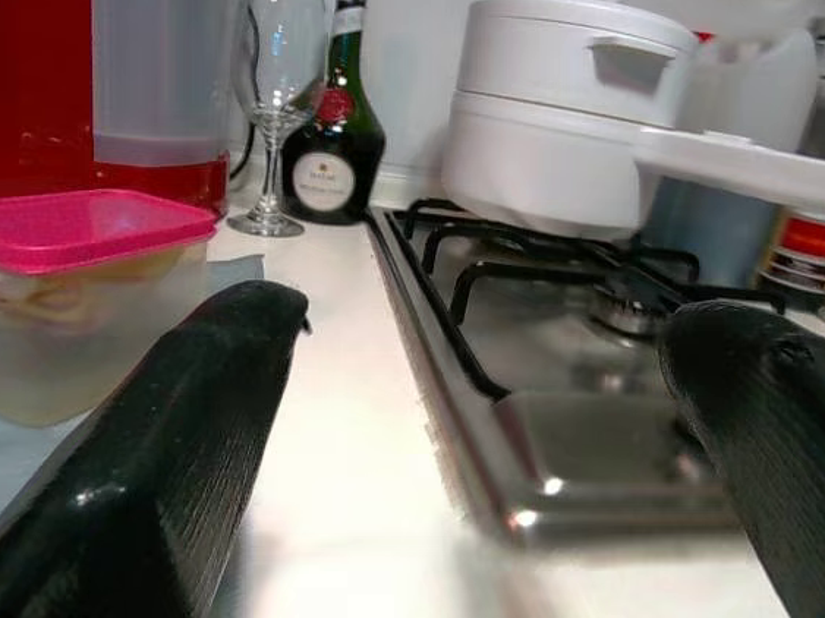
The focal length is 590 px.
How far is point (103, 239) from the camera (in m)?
0.203
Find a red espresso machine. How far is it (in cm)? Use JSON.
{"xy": [107, 10], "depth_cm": 38.1}
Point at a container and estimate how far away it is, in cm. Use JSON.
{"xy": [84, 274], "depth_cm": 20.0}
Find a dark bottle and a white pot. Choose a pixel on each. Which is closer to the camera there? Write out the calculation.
Dark bottle: at (331, 157), depth ≈ 54.4 cm
White pot: at (566, 50), depth ≈ 42.6 cm
Depths: 42.6 < 54.4
Closer to the camera: white pot
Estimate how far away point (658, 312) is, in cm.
36.7
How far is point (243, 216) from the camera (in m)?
0.524
